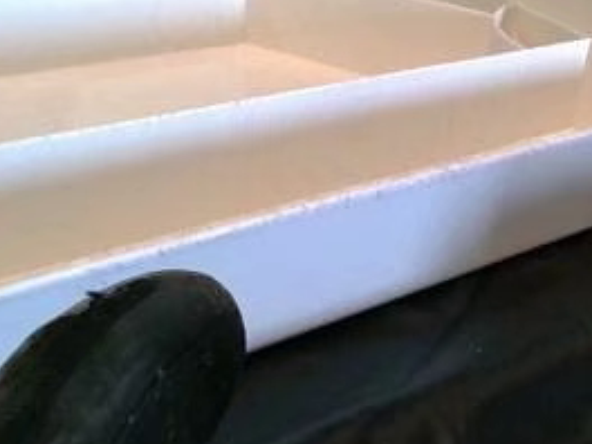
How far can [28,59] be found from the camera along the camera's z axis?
25.8 cm

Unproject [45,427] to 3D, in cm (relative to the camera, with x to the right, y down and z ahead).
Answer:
(-1.8, 1.5, 6.9)

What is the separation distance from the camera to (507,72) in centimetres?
22.7

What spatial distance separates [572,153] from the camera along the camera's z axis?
190 mm

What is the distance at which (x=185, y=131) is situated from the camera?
18.3 centimetres

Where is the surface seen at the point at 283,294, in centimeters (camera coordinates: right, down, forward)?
(-0.2, 1.3, 16.4)

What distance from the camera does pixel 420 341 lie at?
0.567 ft

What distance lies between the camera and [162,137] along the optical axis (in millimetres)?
179

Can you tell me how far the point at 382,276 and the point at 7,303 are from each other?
7.2cm

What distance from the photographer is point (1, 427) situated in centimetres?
6.9

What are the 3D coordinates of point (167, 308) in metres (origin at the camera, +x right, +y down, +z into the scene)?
(-0.012, 0.008, 0.088)

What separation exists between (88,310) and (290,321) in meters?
0.086

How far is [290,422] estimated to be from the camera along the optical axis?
0.504 ft

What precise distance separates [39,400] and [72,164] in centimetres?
10.0

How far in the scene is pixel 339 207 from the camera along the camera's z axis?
0.523 feet
